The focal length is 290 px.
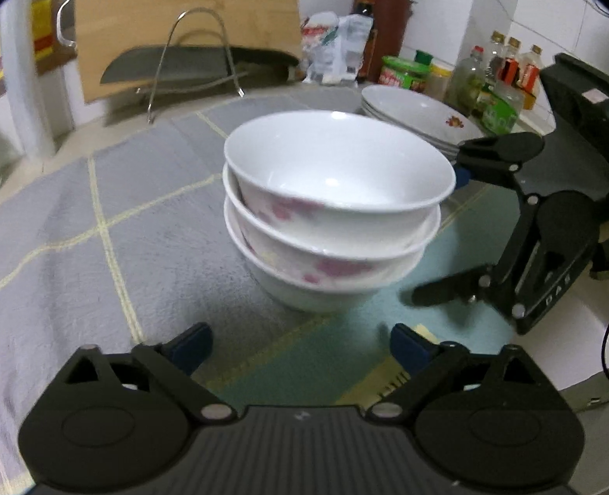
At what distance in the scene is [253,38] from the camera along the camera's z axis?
0.347 m

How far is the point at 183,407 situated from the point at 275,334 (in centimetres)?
9.7

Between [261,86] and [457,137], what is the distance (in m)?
0.323

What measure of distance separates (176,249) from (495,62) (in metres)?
0.734

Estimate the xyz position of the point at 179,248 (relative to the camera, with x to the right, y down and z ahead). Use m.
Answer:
(-0.085, 0.000, 0.185)

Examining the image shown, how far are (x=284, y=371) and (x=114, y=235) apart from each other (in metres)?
0.157

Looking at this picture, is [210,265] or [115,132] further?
[115,132]

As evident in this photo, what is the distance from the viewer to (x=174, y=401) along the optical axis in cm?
6.4

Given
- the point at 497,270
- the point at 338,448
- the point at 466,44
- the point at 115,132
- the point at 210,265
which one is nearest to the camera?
the point at 338,448

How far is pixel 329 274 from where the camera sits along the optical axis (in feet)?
0.369

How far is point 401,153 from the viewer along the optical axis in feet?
0.513

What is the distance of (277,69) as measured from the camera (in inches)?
18.46

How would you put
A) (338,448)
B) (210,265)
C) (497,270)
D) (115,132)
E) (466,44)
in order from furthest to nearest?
(466,44), (115,132), (210,265), (497,270), (338,448)

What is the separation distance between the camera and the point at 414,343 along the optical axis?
0.119 meters

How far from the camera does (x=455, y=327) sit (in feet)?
0.566

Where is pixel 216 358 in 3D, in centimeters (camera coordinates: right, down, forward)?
(-4.7, 5.9, 14.1)

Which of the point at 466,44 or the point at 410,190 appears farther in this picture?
the point at 466,44

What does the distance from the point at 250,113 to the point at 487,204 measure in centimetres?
31.4

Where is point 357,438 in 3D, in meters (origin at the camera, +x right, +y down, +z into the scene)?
(0.011, 0.037, 0.047)

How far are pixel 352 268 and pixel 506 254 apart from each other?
0.091 metres

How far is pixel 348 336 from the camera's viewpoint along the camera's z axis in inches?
6.34

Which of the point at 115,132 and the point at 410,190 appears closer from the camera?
the point at 410,190

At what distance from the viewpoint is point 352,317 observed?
17.0 centimetres
